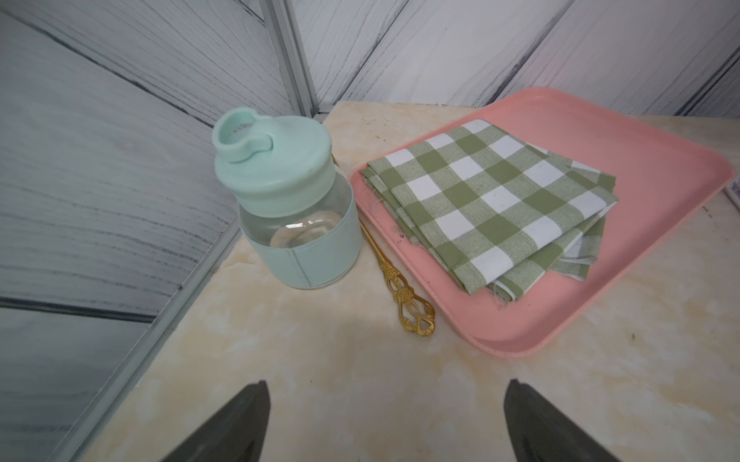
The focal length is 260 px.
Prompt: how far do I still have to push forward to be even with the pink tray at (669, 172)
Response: Roughly 0.185 meters.

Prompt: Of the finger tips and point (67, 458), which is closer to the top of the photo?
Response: The finger tips.

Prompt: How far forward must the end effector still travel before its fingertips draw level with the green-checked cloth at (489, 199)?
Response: Roughly 0.154 meters.

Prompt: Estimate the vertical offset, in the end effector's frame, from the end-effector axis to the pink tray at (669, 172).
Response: Up 0.036 meters.

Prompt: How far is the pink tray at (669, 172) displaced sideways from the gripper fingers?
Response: Right 0.274 meters.

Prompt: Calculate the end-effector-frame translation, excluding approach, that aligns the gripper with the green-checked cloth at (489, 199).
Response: Right 0.096 meters, then up 0.020 meters.

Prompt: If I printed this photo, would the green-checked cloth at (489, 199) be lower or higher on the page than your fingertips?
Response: Higher.

